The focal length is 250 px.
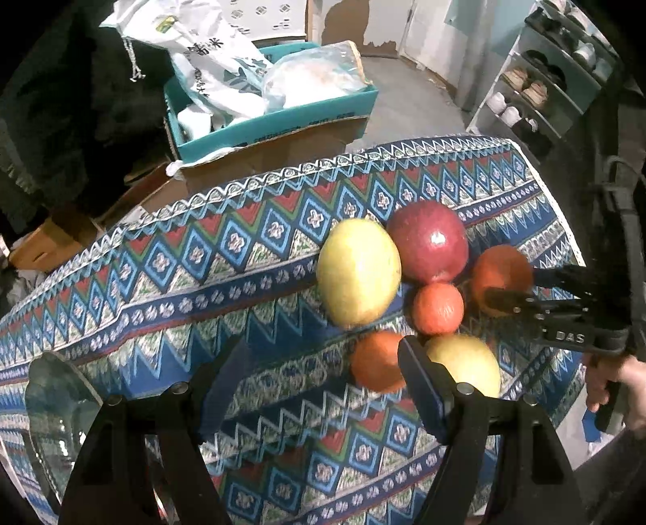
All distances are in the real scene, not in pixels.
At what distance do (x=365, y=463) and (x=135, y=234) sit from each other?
11.07 inches

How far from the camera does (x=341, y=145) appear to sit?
44.1 centimetres

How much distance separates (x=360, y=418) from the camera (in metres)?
0.17

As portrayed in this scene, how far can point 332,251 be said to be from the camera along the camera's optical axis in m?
0.16

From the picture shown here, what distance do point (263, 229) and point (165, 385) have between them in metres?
0.15

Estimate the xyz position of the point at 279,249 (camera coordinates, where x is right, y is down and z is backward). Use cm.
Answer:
(-3.6, -2.0, -21.1)

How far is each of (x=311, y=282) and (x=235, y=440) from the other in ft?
0.47

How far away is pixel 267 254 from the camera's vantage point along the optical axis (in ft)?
0.68

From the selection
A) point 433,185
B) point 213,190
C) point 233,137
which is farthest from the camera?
point 233,137

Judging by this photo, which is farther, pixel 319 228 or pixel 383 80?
pixel 383 80

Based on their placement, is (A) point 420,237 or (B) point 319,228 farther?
(B) point 319,228

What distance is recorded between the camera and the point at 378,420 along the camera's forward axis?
0.17 metres

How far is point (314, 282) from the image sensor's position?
0.21 metres

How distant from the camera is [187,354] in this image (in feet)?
0.53

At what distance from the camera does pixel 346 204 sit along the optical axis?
224mm

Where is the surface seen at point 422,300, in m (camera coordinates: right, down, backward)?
(0.081, 0.022, -0.187)

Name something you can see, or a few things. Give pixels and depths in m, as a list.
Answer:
- small orange (376, 360): 0.157 m

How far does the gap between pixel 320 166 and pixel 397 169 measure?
0.09m
